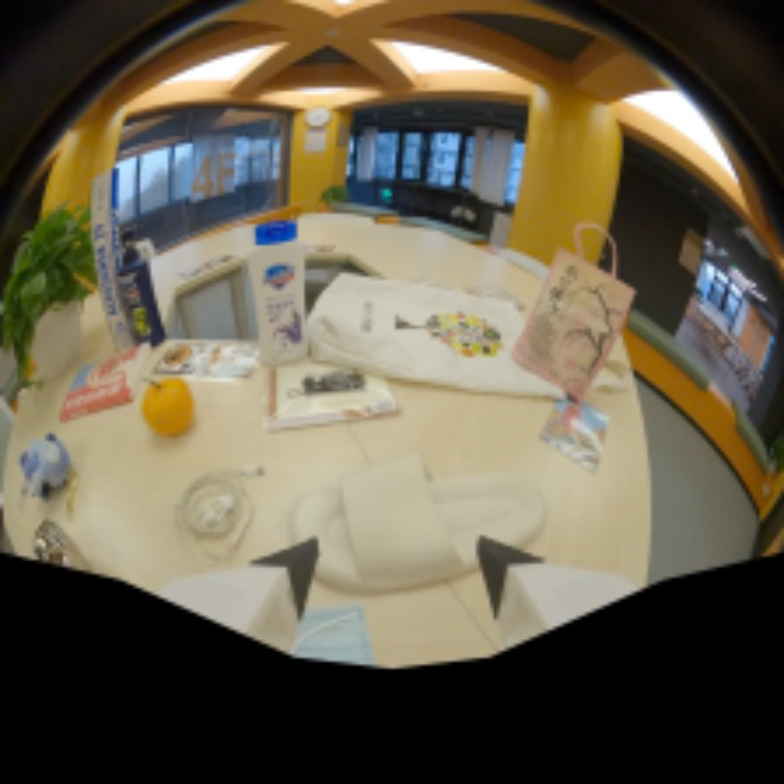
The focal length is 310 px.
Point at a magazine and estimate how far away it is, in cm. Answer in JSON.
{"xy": [327, 397], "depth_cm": 37.9}
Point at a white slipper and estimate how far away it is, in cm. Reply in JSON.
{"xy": [400, 519], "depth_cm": 23.1}
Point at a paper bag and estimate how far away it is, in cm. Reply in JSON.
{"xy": [572, 323], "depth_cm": 41.7}
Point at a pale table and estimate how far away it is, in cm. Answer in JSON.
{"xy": [589, 519], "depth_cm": 27.7}
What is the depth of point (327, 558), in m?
0.219
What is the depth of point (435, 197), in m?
4.323
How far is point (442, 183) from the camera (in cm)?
426.3
